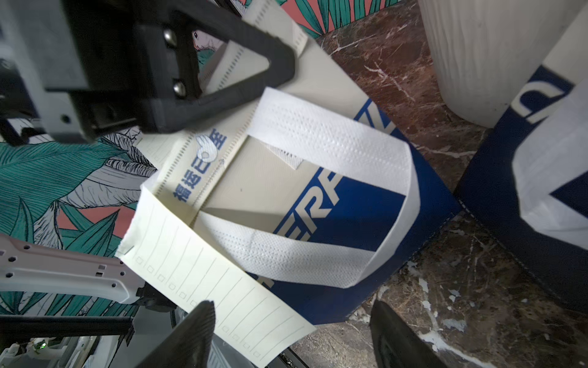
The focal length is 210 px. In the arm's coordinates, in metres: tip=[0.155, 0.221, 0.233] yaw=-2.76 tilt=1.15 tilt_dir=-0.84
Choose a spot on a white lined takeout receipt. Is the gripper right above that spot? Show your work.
White lined takeout receipt: at (206, 287)
Going straight down, the gripper lands at: (407, 321)
Gap right in the image ≈ -0.074 m
Gap up in the image ≈ 0.014 m
Image right, in the arm's axes = (cos(yaw), sin(yaw)) = (cos(-2.76), sin(-2.76)) = (-0.928, -0.372)
Image up, in the arm's axes = (-sin(yaw), cos(yaw)) = (0.372, -0.928)
Move = gap right × image right + gap up × image up = -0.074 × (-0.928, -0.372) + 0.014 × (0.372, -0.928) = (0.074, 0.015) m
Goal = tip + move = (0.155, 0.221) + (0.074, 0.015) = (0.229, 0.236) m
Length of the move = √(0.074² + 0.015²) = 0.076 m
Lined up (within 0.02 m)? 0.076 ≥ 0.02, so no
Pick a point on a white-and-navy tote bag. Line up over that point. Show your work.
White-and-navy tote bag: at (334, 191)
Going straight down, the gripper lands at: (407, 321)
Gap right in the image ≈ 0.013 m (as if seen from straight overhead; perspective puts the point's pixel left of the landing spot)
Gap up in the image ≈ 0.069 m
Image right, in the arm's axes = (cos(yaw), sin(yaw)) = (cos(-2.76), sin(-2.76)) = (-0.928, -0.372)
Image up, in the arm's axes = (-sin(yaw), cos(yaw)) = (0.372, -0.928)
Move = gap right × image right + gap up × image up = 0.013 × (-0.928, -0.372) + 0.069 × (0.372, -0.928) = (0.014, -0.069) m
Goal = tip + move = (0.155, 0.221) + (0.014, -0.069) = (0.169, 0.152) m
Length of the move = √(0.014² + (-0.069)²) = 0.070 m
Already lined up (within 0.02 m)? 0.070 ≥ 0.02, so no
